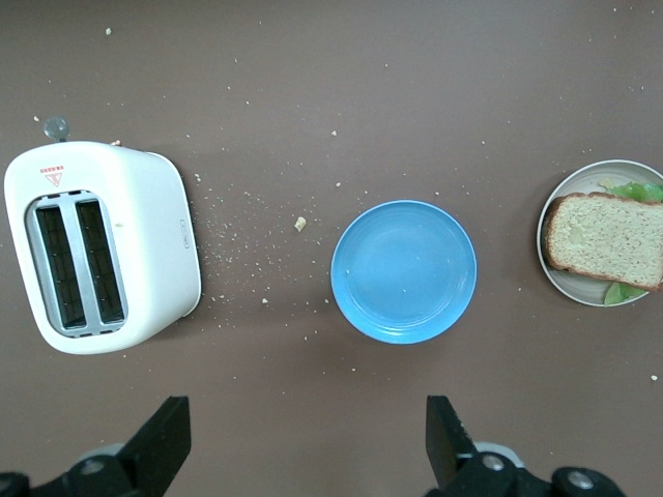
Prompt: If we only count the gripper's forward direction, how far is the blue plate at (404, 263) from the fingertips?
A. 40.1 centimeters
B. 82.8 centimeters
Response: A

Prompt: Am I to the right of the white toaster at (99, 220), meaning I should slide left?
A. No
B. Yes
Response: B

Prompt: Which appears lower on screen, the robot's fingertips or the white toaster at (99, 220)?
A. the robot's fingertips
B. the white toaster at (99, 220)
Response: A

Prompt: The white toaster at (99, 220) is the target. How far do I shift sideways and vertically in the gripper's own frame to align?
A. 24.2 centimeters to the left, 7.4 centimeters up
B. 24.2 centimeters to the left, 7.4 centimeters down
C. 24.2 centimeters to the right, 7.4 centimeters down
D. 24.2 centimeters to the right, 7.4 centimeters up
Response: A

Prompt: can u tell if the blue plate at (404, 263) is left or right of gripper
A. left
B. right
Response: B

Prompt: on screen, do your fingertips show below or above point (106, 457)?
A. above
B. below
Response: A

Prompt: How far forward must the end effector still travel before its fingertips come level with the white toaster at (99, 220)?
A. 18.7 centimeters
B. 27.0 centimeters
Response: B

